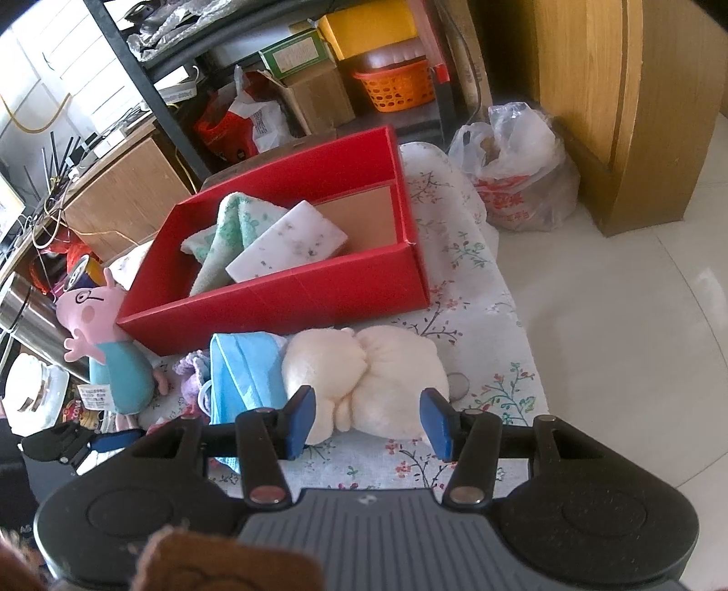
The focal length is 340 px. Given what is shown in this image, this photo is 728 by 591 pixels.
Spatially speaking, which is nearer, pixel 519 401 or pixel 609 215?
pixel 519 401

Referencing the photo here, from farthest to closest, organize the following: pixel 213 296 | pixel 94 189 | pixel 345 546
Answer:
pixel 94 189 > pixel 213 296 > pixel 345 546

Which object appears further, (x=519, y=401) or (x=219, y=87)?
(x=219, y=87)

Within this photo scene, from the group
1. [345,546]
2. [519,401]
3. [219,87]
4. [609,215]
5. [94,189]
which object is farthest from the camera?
[219,87]

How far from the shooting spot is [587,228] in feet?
1.86

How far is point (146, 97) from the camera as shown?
46.9 cm

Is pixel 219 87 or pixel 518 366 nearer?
pixel 518 366

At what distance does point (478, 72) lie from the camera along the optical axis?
53.8cm

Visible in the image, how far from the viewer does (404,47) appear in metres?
0.57

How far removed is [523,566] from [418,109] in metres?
0.85

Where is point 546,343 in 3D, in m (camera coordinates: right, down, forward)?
(0.287, 0.043, 0.491)

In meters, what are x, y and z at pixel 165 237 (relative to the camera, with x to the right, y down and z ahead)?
(-0.239, -0.093, 0.344)

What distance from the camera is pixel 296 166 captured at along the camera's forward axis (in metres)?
0.34

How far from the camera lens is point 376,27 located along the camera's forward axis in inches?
19.68

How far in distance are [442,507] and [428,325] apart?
20.9 centimetres

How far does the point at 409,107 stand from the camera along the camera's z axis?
0.70 meters

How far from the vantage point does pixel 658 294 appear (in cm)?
45.7

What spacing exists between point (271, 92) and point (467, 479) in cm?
86.0

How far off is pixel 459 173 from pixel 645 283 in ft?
1.38

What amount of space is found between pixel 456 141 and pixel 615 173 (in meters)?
0.32

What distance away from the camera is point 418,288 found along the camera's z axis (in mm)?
235

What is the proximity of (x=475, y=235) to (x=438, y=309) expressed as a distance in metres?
0.08

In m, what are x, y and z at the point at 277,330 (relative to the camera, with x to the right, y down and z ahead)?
(-0.074, 0.012, 0.275)
